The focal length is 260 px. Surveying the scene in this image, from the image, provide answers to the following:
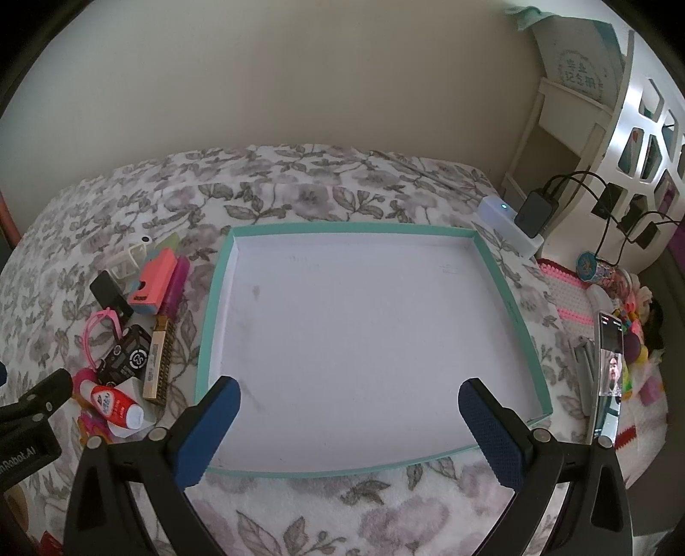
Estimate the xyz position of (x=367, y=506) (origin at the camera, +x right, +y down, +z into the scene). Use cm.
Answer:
(1.5, 14.8, 14.9)

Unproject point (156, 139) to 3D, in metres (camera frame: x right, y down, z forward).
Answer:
(-0.446, -0.379, 0.402)

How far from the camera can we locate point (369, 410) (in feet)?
0.622

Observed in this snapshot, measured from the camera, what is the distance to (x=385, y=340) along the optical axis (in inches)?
8.88

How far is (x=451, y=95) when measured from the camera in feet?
1.211

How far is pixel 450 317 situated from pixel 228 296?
0.217 meters

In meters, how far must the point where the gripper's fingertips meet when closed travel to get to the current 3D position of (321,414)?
0.077

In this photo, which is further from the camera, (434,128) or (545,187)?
(434,128)

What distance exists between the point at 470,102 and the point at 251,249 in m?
0.506

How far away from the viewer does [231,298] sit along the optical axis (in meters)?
0.235

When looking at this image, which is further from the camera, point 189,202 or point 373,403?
point 189,202

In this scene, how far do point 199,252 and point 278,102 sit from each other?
13.92 inches

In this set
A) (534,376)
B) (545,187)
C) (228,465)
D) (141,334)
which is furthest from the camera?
(545,187)

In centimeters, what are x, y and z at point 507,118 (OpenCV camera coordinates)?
(34.4, -39.4, 38.3)

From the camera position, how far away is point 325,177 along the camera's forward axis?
37.0cm

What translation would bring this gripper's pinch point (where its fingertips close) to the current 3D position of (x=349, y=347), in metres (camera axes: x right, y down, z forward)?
(0.001, 0.002, 0.090)

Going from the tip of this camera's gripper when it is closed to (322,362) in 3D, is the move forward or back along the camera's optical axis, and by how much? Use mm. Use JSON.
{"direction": "forward", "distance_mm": 80}

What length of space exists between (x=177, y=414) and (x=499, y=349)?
0.301 meters

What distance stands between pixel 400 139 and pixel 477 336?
1.403ft

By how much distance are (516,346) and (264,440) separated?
24.6 centimetres

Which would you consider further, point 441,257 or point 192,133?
point 192,133

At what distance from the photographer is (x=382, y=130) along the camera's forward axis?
442 mm

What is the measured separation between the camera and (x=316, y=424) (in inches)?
7.10

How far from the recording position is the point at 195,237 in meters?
0.282

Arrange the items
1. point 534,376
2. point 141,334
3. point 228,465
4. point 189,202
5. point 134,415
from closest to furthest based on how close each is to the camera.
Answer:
1. point 134,415
2. point 228,465
3. point 141,334
4. point 534,376
5. point 189,202

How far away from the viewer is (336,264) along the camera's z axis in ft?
0.880

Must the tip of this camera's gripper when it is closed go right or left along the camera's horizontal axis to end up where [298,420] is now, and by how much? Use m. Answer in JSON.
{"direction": "left", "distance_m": 0.038}
